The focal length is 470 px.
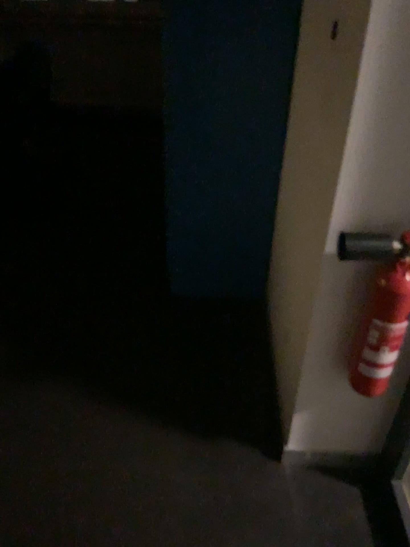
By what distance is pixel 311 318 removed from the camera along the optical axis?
131 cm

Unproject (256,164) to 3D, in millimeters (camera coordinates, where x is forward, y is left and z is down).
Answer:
(2006, -224, -443)

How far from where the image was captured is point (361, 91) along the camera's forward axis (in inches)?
37.2

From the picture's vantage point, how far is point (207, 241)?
2.23 meters

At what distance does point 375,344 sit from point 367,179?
1.37 ft

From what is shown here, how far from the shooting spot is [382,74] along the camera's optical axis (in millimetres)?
932

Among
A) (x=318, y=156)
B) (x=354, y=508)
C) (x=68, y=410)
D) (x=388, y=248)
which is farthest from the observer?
(x=68, y=410)

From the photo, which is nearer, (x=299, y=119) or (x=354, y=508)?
(x=354, y=508)

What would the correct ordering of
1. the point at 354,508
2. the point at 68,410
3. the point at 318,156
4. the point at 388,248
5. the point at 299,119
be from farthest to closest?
the point at 68,410 → the point at 299,119 → the point at 354,508 → the point at 318,156 → the point at 388,248

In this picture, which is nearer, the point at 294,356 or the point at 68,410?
the point at 294,356

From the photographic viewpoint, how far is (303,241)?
1.47 m

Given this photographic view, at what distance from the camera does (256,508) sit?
4.80 feet

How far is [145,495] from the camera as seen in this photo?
149 centimetres

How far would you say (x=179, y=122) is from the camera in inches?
75.5

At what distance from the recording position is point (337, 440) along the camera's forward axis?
1553 mm

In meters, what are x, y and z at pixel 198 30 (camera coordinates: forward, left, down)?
(1.73, 0.02, -0.88)

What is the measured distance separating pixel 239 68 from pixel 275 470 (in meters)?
1.47

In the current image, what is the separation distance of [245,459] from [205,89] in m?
1.39

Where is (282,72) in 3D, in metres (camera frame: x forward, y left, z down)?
(1.80, -0.30, -0.75)

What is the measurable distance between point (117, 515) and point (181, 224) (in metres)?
1.23

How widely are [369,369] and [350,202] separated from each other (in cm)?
45

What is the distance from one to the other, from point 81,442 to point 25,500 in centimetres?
25
